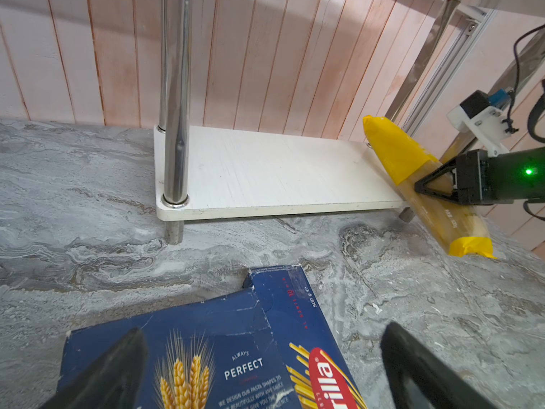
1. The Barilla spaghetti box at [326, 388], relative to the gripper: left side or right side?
right
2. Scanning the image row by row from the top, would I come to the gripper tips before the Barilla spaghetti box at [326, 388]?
yes
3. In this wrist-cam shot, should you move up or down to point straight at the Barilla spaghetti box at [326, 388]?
down
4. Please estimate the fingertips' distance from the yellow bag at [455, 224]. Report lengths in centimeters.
37cm
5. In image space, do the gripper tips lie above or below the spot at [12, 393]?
above
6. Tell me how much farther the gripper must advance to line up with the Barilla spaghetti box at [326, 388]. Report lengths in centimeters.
5cm
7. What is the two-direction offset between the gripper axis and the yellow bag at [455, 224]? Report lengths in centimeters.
right by 28cm, down by 10cm
